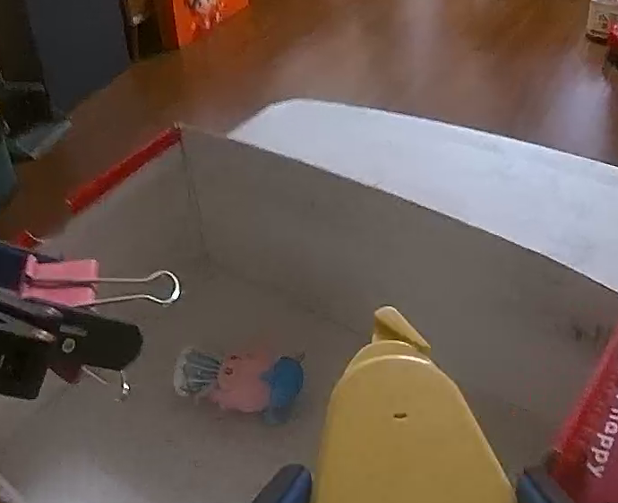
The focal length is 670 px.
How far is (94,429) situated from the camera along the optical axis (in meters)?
0.36

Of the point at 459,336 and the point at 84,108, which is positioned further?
the point at 84,108

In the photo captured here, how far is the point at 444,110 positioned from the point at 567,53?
0.69 meters

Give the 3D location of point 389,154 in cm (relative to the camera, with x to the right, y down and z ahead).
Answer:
(6.4, -8.0, 54.3)

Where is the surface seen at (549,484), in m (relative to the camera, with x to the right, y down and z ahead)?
(0.044, 0.043, 0.114)

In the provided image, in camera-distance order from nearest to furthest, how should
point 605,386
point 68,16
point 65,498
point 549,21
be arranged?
1. point 605,386
2. point 65,498
3. point 68,16
4. point 549,21

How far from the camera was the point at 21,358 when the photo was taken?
0.17 metres

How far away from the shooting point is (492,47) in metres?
2.41

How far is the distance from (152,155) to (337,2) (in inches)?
104.90

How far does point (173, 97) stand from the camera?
7.395 ft

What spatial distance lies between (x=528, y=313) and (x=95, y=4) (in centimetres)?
228.7

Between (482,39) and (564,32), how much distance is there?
1.227 ft

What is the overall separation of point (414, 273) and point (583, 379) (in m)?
0.10

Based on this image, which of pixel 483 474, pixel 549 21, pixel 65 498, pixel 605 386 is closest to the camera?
pixel 483 474

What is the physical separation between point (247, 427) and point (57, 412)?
0.12m

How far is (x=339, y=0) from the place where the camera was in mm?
2848

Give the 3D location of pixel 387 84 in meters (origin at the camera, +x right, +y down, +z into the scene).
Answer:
(0.252, -0.568, 2.216)

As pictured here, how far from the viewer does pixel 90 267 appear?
10.36 inches

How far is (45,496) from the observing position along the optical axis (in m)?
0.33

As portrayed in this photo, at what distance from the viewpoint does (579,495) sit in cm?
30.1

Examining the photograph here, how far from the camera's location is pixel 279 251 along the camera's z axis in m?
0.40

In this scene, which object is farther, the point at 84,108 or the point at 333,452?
the point at 84,108

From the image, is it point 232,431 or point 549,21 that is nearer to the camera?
point 232,431
